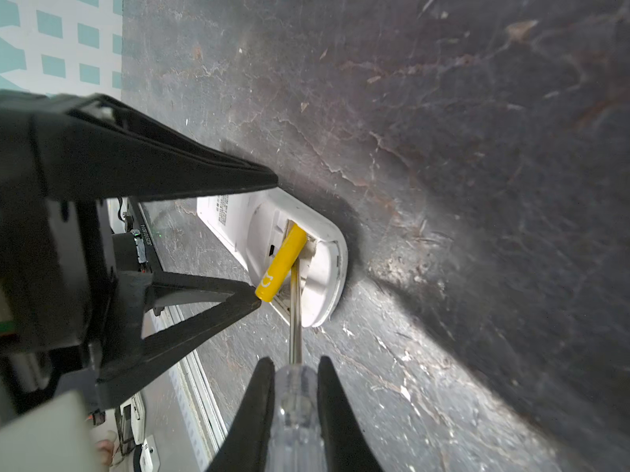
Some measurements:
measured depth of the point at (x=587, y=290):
7.7 cm
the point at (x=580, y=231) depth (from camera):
7.6 cm
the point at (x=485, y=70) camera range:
8.5 cm
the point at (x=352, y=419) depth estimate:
6.3 cm
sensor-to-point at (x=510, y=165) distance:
8.4 cm
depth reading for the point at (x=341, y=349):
14.1 cm
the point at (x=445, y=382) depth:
10.7 cm
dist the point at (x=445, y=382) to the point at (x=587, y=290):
5.4 cm
